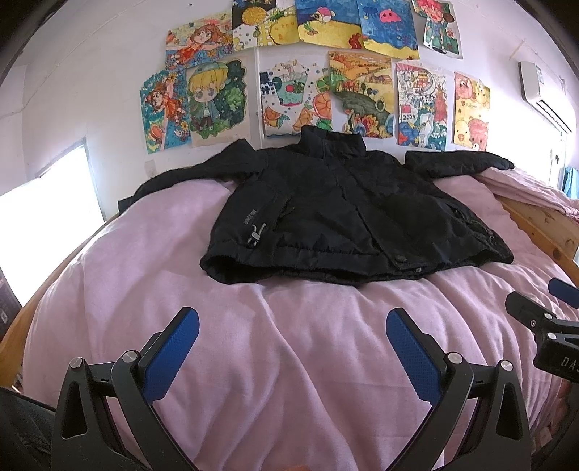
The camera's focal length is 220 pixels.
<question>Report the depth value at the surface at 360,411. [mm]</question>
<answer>Depth: 103 millimeters.</answer>
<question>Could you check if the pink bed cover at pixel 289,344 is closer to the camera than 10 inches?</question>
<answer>yes</answer>
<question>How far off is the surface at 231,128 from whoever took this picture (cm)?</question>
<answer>Looks like 78.4 centimeters.</answer>
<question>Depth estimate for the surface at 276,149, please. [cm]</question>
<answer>Roughly 66.1 centimeters from the viewpoint.</answer>
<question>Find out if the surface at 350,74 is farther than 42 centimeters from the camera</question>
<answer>yes</answer>
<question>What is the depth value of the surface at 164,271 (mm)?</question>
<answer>226 millimeters from the camera.</answer>
